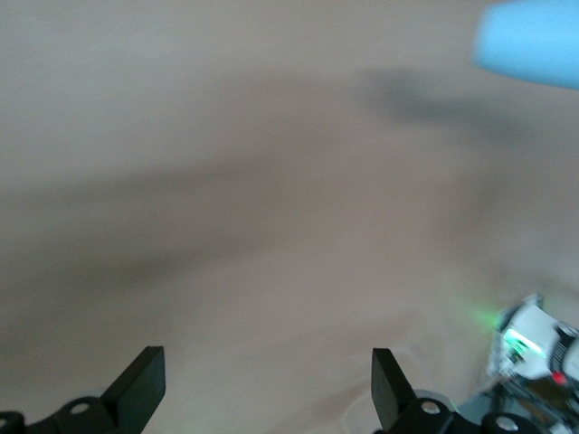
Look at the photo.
1. which one closer to camera, the surface at x=308, y=297 or the surface at x=474, y=312?
[A] the surface at x=474, y=312 [B] the surface at x=308, y=297
[B]
2. which one closer to camera, the surface at x=498, y=249 or the surface at x=141, y=42?
[A] the surface at x=141, y=42 [B] the surface at x=498, y=249
[A]
3. which one closer to camera, the surface at x=167, y=304 or the surface at x=101, y=201?
[A] the surface at x=167, y=304 [B] the surface at x=101, y=201
[B]
4. What distance is the surface at x=94, y=259 from the camera at?
[A] 123mm [B] 189mm [C] 450mm [D] 292mm
[C]
